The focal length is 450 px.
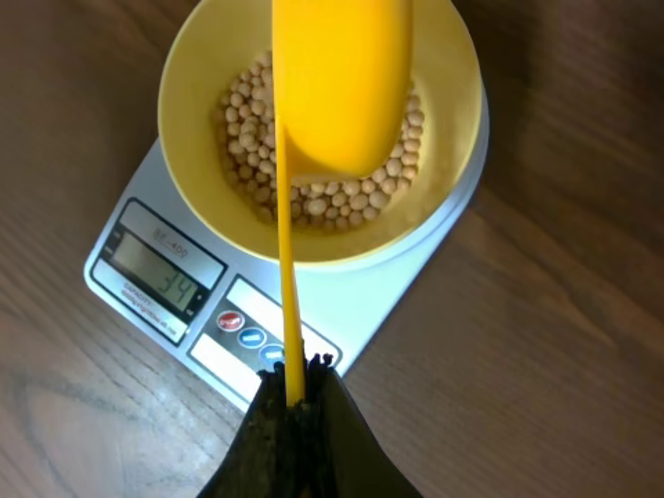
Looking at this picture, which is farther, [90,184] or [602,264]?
[90,184]

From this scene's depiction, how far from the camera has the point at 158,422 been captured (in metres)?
0.26

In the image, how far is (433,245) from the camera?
0.22 m

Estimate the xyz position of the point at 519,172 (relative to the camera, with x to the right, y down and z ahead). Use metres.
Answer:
(0.095, -0.039, 0.238)

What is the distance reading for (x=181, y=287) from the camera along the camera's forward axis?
234 millimetres

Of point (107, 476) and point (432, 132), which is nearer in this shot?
point (432, 132)

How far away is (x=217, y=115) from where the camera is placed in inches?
7.77

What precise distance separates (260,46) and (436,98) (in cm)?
8.1

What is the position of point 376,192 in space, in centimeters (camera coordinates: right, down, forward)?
(1.9, -2.4, 19.8)

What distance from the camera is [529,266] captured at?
0.781 ft

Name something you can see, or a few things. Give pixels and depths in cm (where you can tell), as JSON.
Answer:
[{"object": "yellow scoop", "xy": [342, 76]}, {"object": "bowl", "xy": [188, 83], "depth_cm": 17.8}]

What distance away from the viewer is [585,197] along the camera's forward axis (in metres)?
0.24

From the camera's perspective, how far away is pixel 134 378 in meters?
0.26

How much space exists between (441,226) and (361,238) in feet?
0.18

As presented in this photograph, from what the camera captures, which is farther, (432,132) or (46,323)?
(46,323)

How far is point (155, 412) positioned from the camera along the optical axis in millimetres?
255

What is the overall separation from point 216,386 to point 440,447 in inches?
4.82

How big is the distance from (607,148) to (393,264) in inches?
4.82
